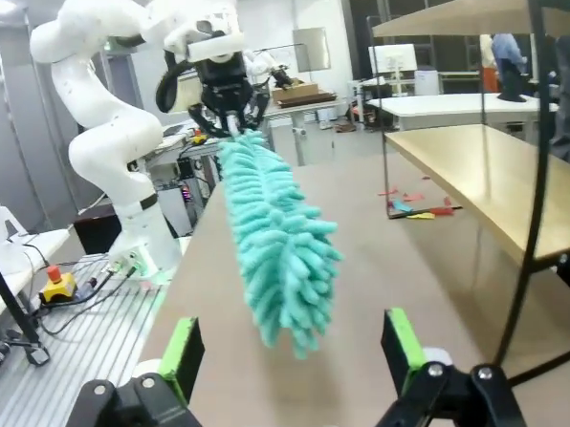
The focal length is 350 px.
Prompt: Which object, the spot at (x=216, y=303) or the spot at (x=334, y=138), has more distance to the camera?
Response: the spot at (x=334, y=138)

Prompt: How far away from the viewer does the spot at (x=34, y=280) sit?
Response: 29.5 inches

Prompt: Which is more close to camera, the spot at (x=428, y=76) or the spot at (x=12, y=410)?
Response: the spot at (x=12, y=410)

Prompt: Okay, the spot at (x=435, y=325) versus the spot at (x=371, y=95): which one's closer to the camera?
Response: the spot at (x=435, y=325)

